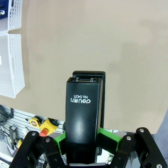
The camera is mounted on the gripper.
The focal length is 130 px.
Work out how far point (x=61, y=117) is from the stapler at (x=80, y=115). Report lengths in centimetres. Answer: 38.1 cm
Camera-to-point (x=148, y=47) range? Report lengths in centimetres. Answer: 30.6 cm
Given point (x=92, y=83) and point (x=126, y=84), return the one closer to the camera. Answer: Point (x=92, y=83)
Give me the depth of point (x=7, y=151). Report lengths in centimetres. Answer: 99.8 cm
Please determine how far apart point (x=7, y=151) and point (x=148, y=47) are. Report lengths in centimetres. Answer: 141.8 cm
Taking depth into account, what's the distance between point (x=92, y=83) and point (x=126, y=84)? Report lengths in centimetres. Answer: 28.8 cm
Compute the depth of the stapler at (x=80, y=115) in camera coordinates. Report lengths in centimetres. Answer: 10.0 cm
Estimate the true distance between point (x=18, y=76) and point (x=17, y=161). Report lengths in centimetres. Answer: 37.0 cm
